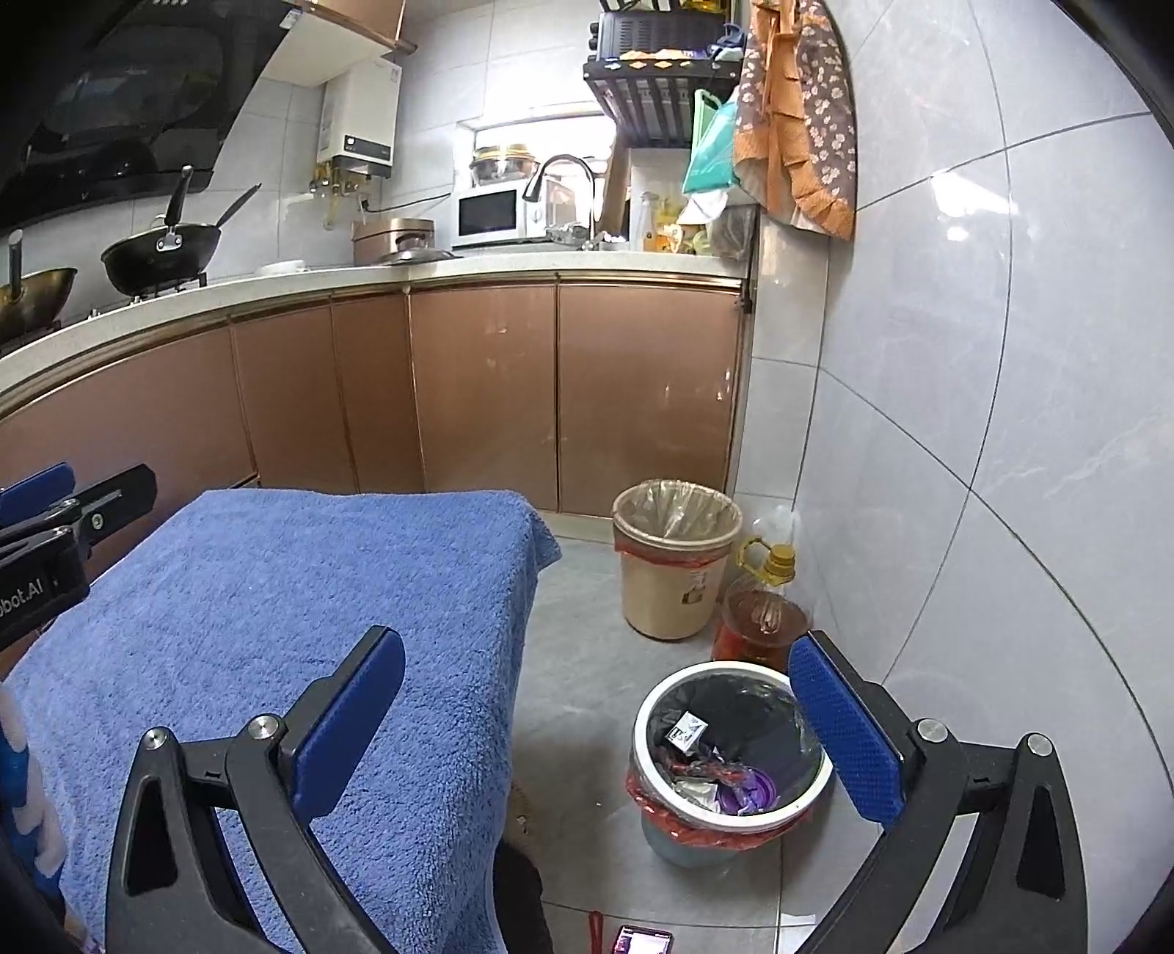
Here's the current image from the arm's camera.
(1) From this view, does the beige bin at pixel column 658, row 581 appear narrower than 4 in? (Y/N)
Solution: N
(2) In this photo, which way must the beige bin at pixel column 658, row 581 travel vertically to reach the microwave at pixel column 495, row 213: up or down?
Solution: up
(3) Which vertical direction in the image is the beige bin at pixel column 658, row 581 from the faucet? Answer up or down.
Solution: down
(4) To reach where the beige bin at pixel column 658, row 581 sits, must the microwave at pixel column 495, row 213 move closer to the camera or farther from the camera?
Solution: closer
